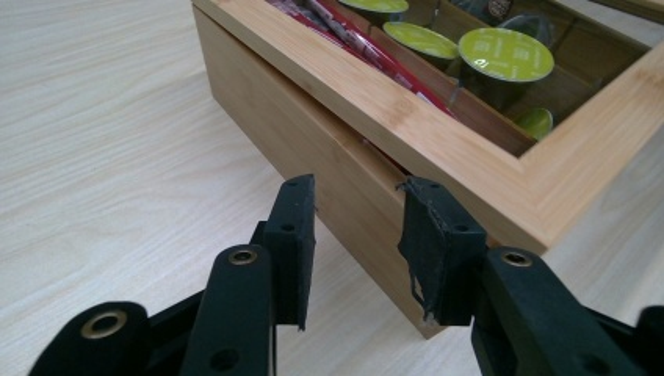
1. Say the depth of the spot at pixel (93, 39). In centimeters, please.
The depth is 30.0 cm.
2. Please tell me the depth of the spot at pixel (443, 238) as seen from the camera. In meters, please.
0.075 m.
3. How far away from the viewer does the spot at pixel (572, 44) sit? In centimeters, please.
Its depth is about 24.6 cm.
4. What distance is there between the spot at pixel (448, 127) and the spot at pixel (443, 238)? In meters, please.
Roughly 0.053 m in a straight line.
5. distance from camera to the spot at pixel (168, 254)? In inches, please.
Close to 7.6 in.
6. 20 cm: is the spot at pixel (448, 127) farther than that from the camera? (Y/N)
N
